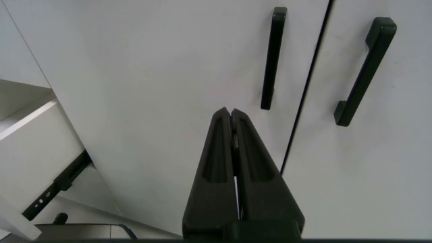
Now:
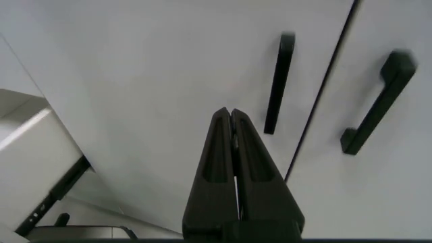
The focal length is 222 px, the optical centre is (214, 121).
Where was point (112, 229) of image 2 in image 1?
[111, 228]
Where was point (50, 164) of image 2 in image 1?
[53, 156]
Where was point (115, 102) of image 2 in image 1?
[118, 88]
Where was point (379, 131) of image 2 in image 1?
[369, 103]
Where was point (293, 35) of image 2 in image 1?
[284, 8]
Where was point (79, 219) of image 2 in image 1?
[78, 219]
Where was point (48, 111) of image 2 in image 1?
[54, 103]
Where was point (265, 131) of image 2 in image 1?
[262, 107]
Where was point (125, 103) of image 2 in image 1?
[128, 89]
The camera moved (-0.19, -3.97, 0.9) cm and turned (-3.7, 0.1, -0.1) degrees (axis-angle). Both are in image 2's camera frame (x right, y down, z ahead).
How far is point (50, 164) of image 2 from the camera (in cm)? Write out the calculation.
Match in image 1: (53, 156)
Lens distortion: small
Without the rotation = (53, 156) rotated by (3.7, -0.1, 0.1) degrees = (54, 141)
Parallax in y = 141 − 164 = -23 px
Pixels from centre = 141 − 121 = 20 px
Depth = (focal length × move down − pixels from centre × move ahead) ÷ parallax = (222 × (-3.97) − 20 × 0.9) ÷ (-23) = (-881.34 − 18) ÷ (-23) = -899.34 ÷ (-23) = 39.1 cm
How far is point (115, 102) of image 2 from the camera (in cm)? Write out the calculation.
Match in image 1: (118, 88)
Lens distortion: small
Without the rotation = (118, 88) rotated by (3.7, -0.1, 0.1) degrees = (116, 73)
Parallax in y = 73 − 102 = -29 px
Pixels from centre = 73 − 121 = -48 px
Depth = (focal length × move down − pixels from centre × move ahead) ÷ parallax = (222 × (-3.97) − (-48) × 0.9) ÷ (-29) = (-881.34 − (-43.2)) ÷ (-29) = -838.14 ÷ (-29) = 28.9 cm
